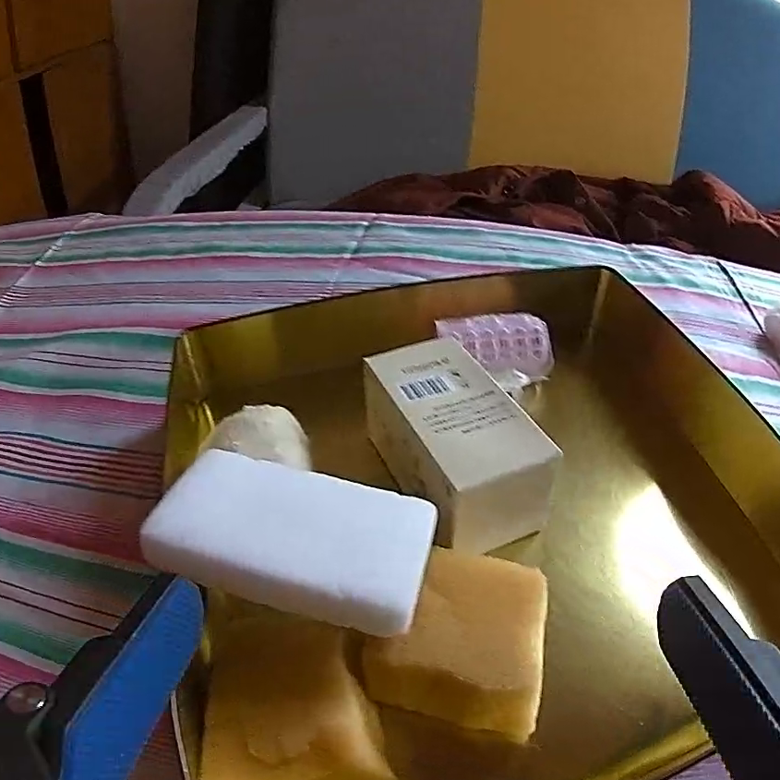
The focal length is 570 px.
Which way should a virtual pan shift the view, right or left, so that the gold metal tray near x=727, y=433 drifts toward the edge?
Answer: left
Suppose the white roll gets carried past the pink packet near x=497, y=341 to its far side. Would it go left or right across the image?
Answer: right
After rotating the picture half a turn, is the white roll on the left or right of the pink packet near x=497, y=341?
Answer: right
